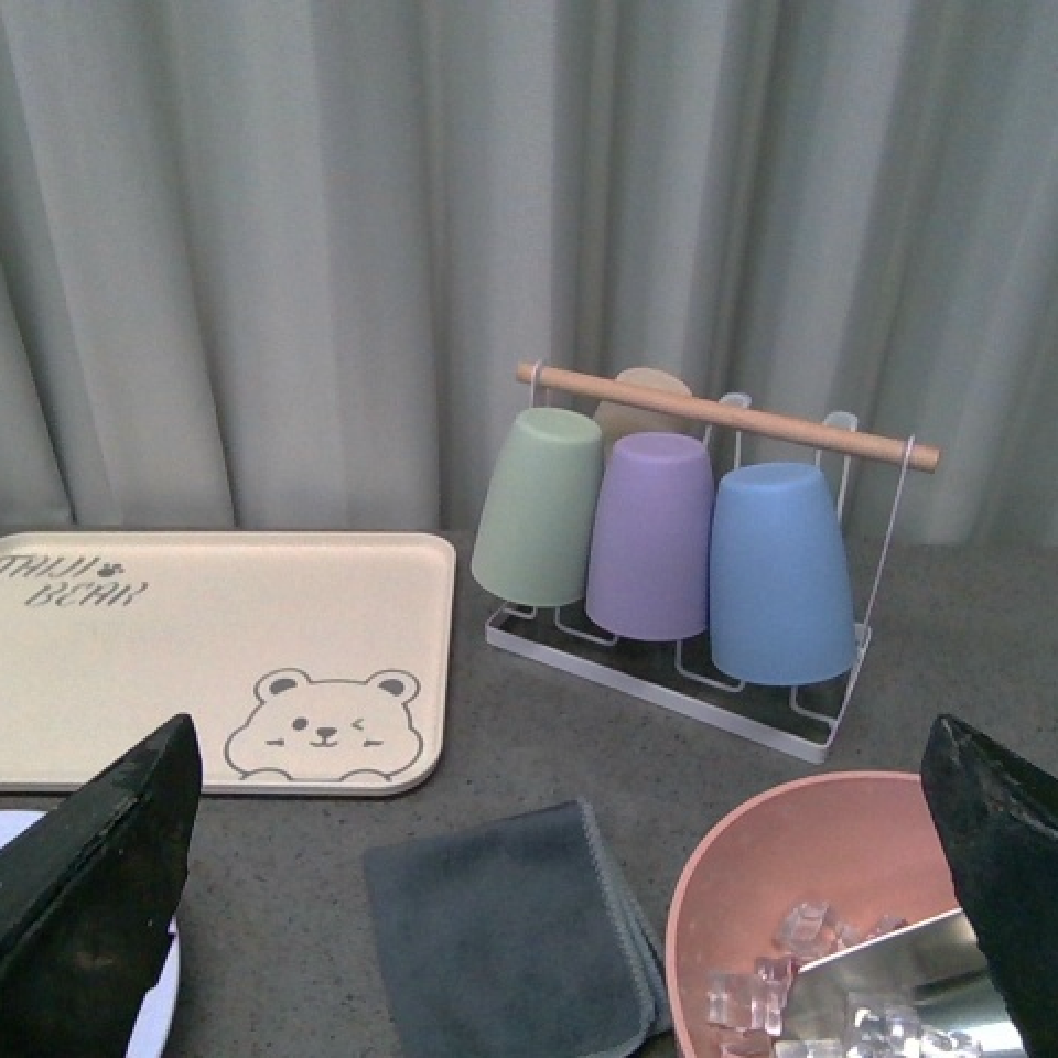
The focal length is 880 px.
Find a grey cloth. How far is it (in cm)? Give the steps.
Location: (519, 946)
Edges: (385, 979), (644, 917)
Size in the image = sqrt((644 - 385)^2 + (979 - 917)^2) = 266 px
True size: about 12.0 cm
Depth = focal length * true size / size in the image = 880 * 12.0 / 266 = 39.7 cm
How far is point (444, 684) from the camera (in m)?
0.56
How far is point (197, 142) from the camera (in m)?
0.60
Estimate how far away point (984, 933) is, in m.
0.09
